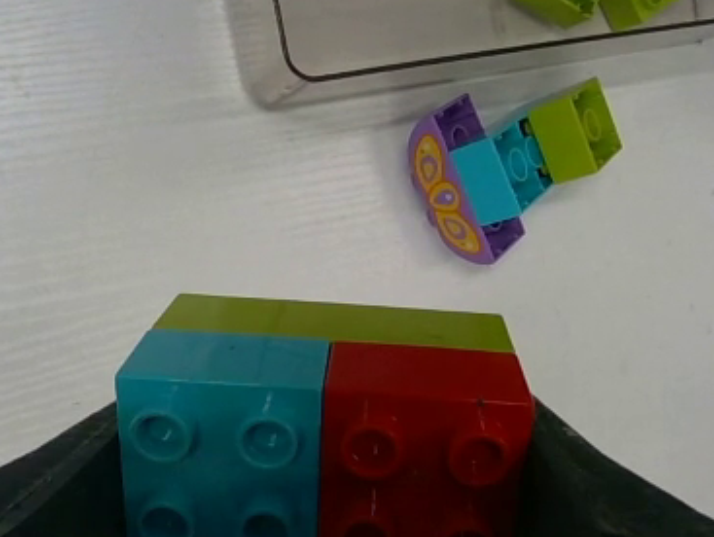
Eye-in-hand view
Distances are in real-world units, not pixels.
est. distance point (337, 123) to point (158, 306) ... 10.2 centimeters
camera range to point (320, 191) ... 31.0 centimeters
line length point (674, 432) to point (59, 144) ... 31.1 centimeters
d_depth(point (674, 432), point (193, 469)) ... 26.3 centimeters
est. distance point (193, 469) to point (320, 191) ... 20.7 centimeters
viewer distance to point (331, 69) ... 30.9 centimeters
point (59, 144) distance from viewpoint ... 27.7 centimeters
